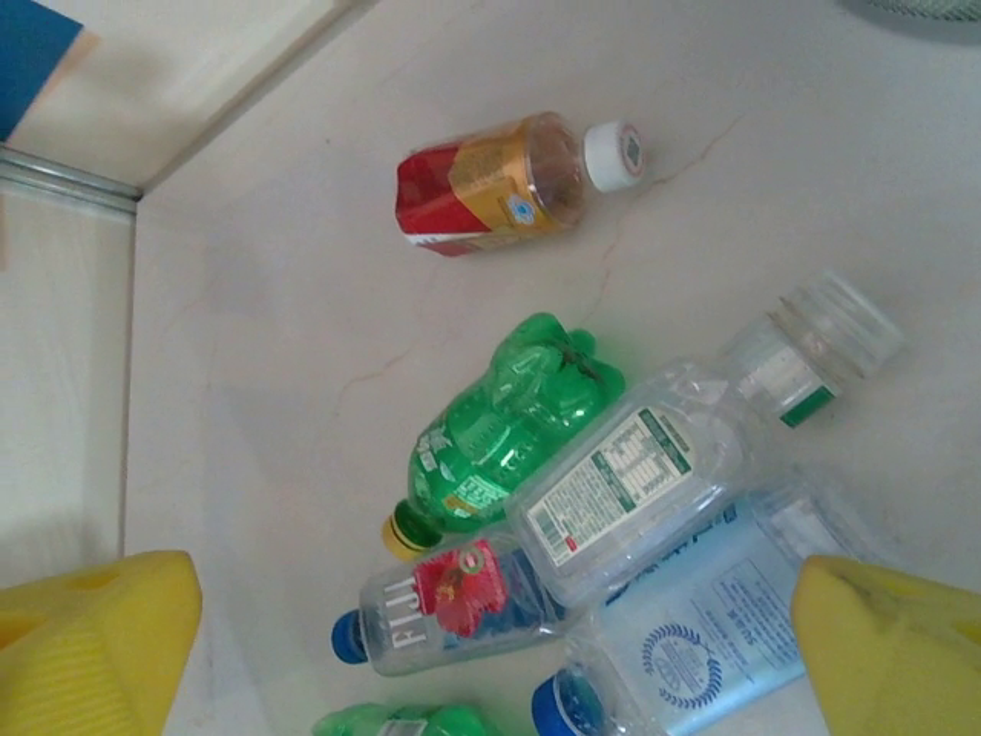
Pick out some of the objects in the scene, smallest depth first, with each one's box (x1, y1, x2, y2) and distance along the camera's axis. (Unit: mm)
- clear plastic bottle: [533, 471, 891, 736]; 207 mm
- clear plastic bottle: [506, 271, 903, 607]; 220 mm
- green plastic bottle: [382, 313, 625, 561]; 264 mm
- clear plastic bottle: [395, 112, 645, 256]; 281 mm
- Fiji water bottle: [331, 524, 570, 676]; 282 mm

